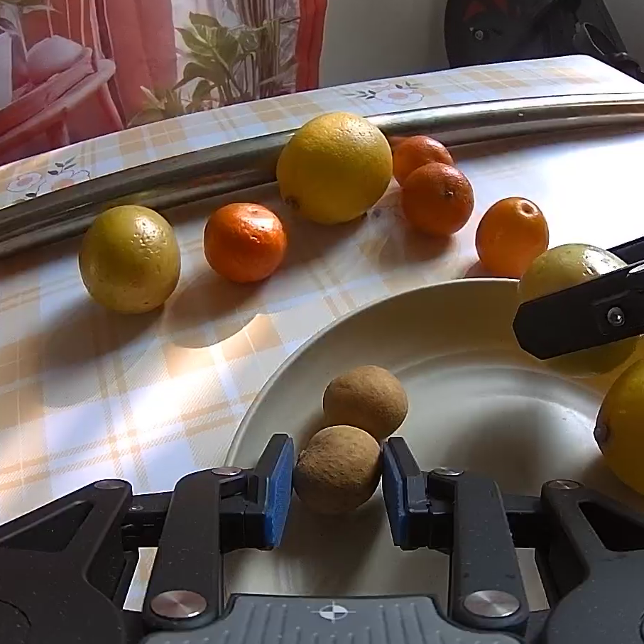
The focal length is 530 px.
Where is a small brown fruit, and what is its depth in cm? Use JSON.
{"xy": [366, 397], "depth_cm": 16.7}
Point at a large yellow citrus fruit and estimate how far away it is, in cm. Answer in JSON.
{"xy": [334, 167], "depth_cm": 24.8}
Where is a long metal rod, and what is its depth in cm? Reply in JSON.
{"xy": [243, 163], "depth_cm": 28.3}
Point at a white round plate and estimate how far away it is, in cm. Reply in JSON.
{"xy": [488, 410], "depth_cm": 19.4}
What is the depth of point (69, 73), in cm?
54.6
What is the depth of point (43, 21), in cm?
47.7
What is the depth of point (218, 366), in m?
0.214
